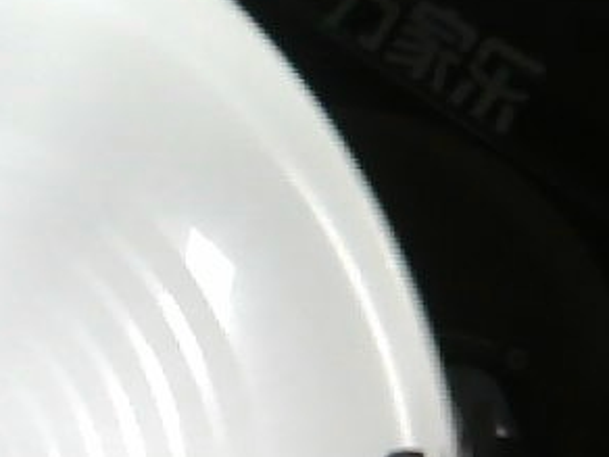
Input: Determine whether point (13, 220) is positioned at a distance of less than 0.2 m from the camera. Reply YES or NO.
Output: YES
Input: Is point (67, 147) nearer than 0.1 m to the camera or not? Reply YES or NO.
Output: NO
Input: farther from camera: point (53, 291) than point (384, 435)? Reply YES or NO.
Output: YES
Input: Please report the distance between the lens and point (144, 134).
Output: 0.159 m, roughly.
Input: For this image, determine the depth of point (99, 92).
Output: Close to 0.162 m.
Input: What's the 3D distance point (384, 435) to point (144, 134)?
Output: About 0.059 m apart.
